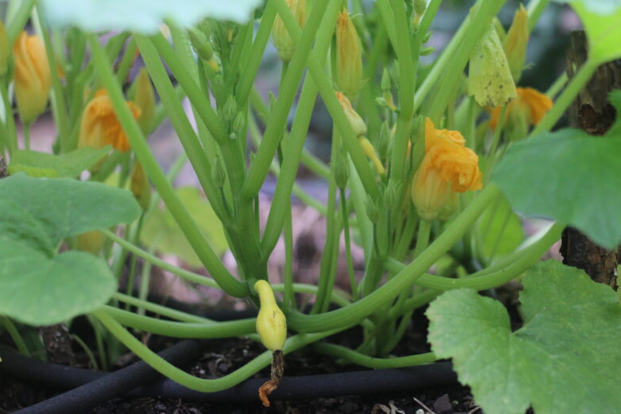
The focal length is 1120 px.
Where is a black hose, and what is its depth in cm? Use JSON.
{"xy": [318, 386], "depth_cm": 94.4}
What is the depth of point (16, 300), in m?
0.74
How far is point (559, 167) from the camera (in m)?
0.78
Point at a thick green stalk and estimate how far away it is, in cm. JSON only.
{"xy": [161, 180], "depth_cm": 84.4}
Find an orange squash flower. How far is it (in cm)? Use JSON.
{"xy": [443, 173], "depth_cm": 92.4}
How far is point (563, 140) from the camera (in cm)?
80.3
